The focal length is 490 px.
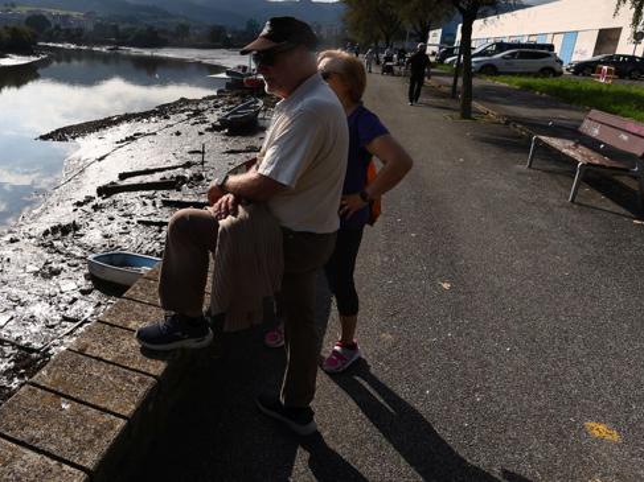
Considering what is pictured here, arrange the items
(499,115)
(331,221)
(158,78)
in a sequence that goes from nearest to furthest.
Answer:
(331,221) → (499,115) → (158,78)

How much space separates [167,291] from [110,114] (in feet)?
90.9

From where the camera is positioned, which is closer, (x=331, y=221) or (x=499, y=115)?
(x=331, y=221)

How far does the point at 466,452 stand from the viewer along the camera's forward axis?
2.72 meters

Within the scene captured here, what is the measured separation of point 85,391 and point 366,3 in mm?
41777

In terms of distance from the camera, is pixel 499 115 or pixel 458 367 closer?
pixel 458 367

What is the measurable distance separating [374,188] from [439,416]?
1423 millimetres

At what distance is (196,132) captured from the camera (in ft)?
51.1

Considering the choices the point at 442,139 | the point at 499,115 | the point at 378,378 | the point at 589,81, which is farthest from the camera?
the point at 589,81

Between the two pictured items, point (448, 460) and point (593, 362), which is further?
point (593, 362)

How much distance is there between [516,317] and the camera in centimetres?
417

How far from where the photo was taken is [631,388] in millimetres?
3354

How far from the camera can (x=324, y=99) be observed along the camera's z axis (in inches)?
80.1

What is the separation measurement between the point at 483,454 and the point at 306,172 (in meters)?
1.83

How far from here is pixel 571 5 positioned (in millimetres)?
51188

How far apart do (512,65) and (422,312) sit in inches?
1372

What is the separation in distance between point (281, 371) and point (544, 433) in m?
1.61

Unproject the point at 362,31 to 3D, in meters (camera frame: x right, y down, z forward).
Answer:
(4.11, -21.29, 49.94)

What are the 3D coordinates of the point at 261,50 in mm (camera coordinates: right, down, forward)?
(-258, -803, 2061)

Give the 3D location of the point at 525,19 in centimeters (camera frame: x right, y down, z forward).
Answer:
(2554, -2795, 6292)

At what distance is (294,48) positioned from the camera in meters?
2.09

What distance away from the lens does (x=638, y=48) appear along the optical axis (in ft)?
139

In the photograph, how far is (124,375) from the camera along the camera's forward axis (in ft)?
7.86
